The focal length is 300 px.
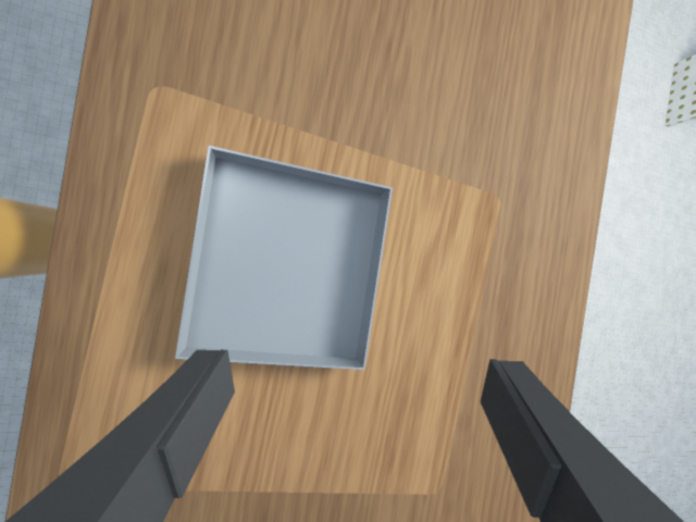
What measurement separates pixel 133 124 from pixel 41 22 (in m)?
1.280

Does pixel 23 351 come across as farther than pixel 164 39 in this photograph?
Yes

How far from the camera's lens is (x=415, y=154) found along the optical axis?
389 millimetres

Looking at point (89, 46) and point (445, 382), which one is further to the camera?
point (445, 382)

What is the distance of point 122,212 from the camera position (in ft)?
1.009

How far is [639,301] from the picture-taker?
1803 mm

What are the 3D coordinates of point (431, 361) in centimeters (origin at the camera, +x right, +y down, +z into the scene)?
(11.0, 13.3, 40.4)

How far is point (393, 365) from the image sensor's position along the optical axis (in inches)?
15.36

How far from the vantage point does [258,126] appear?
0.338m

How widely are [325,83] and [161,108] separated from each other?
0.586ft

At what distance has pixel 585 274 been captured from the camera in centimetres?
46.9

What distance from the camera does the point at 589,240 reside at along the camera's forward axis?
46.9 cm

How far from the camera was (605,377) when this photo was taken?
68.98 inches

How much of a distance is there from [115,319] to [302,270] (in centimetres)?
19.5

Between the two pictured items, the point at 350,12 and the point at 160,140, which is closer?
the point at 160,140

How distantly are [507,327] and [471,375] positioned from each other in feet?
0.281

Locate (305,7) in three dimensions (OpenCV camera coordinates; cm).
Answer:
(-4.9, -28.9, 34.7)
